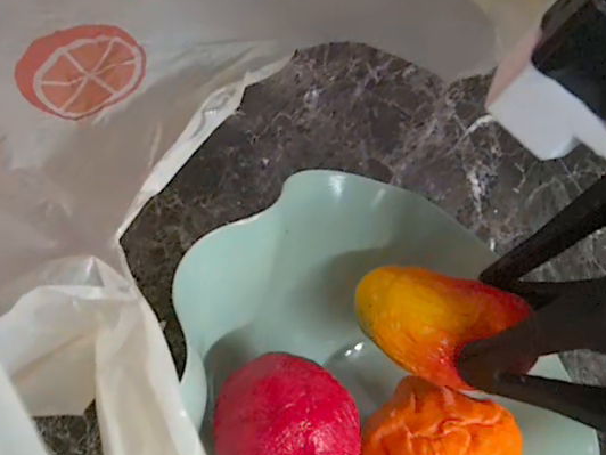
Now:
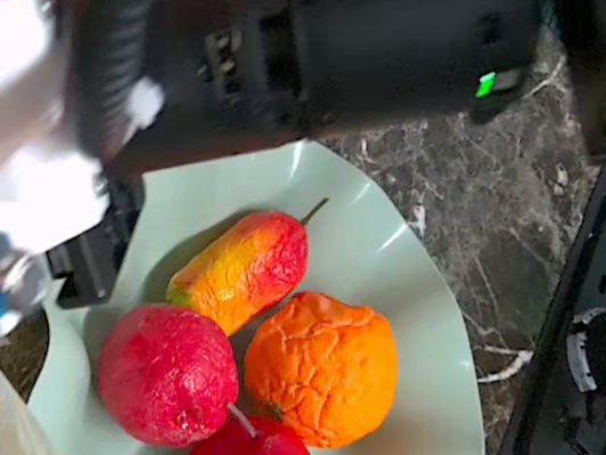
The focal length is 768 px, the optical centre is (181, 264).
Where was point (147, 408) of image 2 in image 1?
[266, 454]
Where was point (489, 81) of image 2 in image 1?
moved
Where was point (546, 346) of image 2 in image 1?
out of view
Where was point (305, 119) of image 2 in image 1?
moved
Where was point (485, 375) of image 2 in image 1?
out of view
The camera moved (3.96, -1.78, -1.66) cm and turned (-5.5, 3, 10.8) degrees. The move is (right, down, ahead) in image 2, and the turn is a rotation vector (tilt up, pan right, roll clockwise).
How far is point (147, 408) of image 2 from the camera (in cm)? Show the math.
In image 1: (266, 454)
Lens distortion: small, but non-square pixels can throw off triangulation
Estimated depth ≈ 30.2 cm
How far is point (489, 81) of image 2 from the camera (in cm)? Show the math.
In image 1: it moved, so can't triangulate
Estimated depth ≈ 14.7 cm
